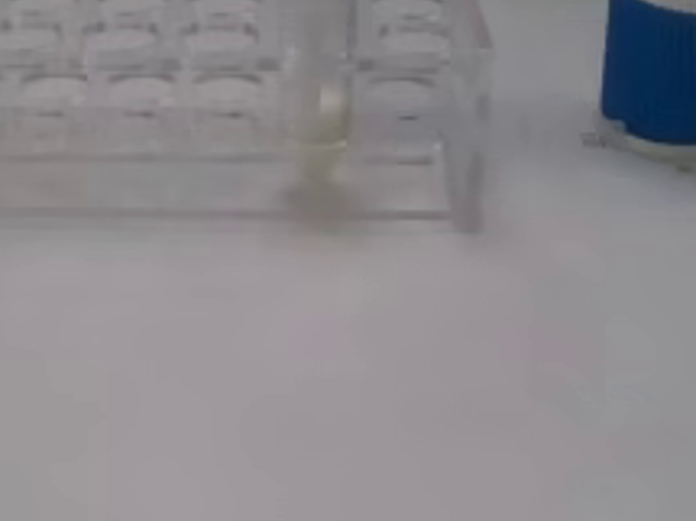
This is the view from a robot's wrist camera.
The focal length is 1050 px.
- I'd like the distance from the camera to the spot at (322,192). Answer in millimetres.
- 427 mm
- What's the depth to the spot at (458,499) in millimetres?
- 307 mm
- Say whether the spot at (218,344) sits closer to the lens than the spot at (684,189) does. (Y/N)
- Y
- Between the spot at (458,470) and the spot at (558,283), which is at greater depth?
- the spot at (558,283)
